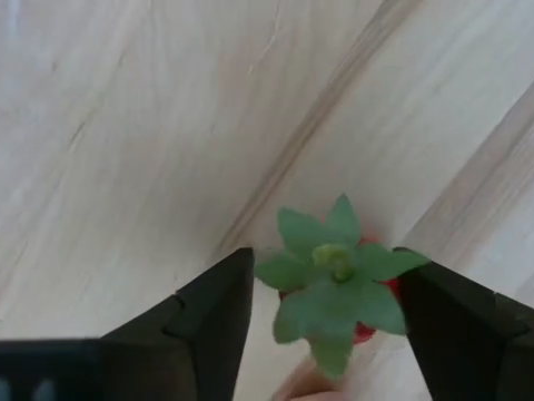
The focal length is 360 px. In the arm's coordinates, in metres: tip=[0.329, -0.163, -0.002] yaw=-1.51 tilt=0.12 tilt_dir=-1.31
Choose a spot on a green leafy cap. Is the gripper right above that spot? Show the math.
Green leafy cap: pixel (333, 283)
Spot straight below the gripper: (325, 266)
Offset right in the image: about -0.003 m
Offset up in the image: about 0.005 m, after correcting for the viewing angle (in raw pixels, the point is below the landing spot)
Image right, in the arm's axes = (cos(yaw), sin(yaw)) = (cos(-1.51), sin(-1.51)) = (0.061, -0.998)
Image up, in the arm's axes = (-sin(yaw), cos(yaw)) = (0.998, 0.061)
Move = offset right * image right + offset up * image up = -0.003 * (0.061, -0.998) + 0.005 * (0.998, 0.061) = (0.005, 0.003) m
Target = tip + move = (0.329, -0.163) + (0.005, 0.003) = (0.334, -0.160) m
Distance to move = sqrt(0.005^2 + 0.003^2) = 0.006 m
Lined up (within 0.02 m)? 0.006 < 0.02, so yes
